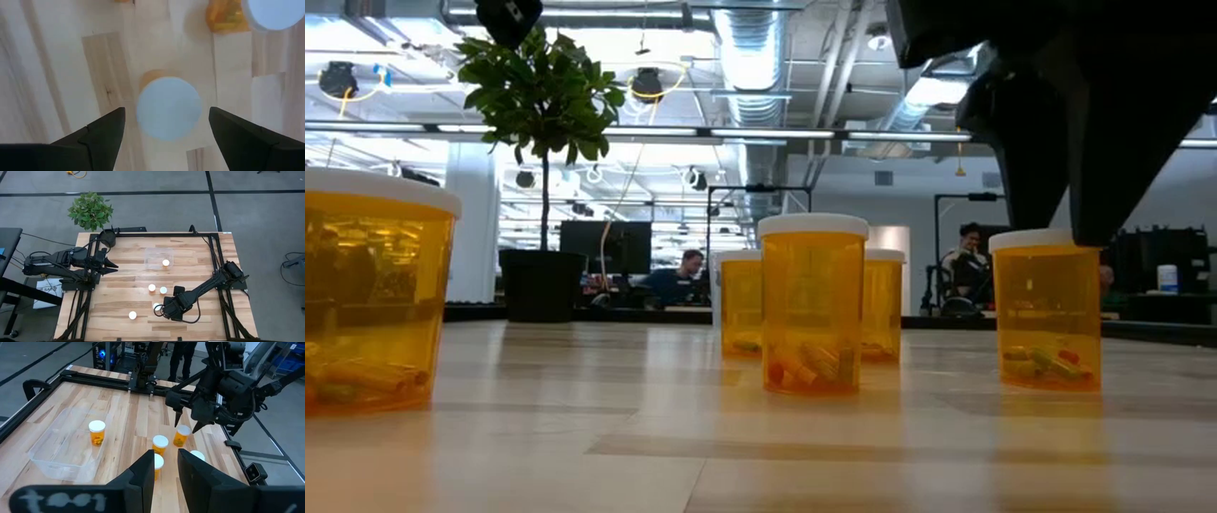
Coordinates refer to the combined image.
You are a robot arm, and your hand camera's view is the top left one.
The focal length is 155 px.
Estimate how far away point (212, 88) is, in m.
0.177
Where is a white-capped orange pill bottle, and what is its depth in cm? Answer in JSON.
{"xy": [168, 109], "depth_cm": 10.3}
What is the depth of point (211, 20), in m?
0.154
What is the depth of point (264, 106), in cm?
19.0
